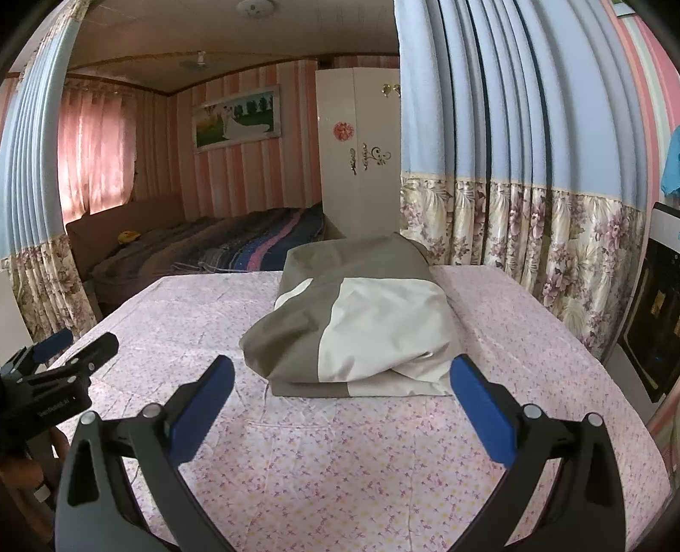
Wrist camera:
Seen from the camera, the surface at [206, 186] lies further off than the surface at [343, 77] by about one hundred two centimetres.
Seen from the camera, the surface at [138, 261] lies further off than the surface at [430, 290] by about one hundred twenty-eight centimetres.
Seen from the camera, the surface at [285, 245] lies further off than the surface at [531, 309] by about one hundred twenty-three centimetres.
